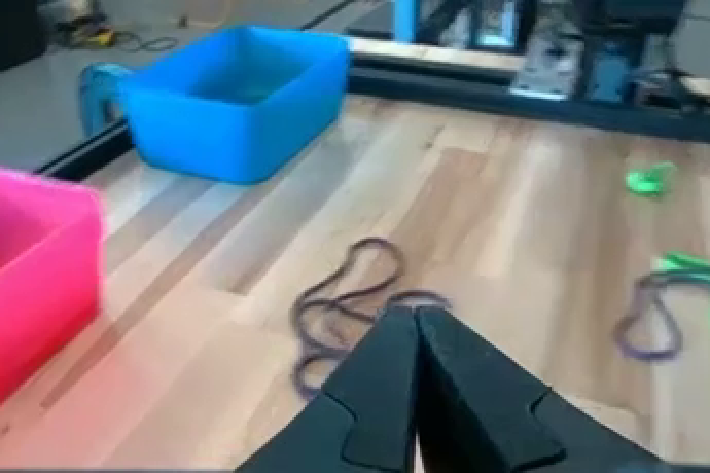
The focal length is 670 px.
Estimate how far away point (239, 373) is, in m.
0.332
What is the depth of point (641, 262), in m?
0.416
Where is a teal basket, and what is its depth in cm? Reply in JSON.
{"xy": [274, 97], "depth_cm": 48.2}
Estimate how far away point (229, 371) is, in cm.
33.3
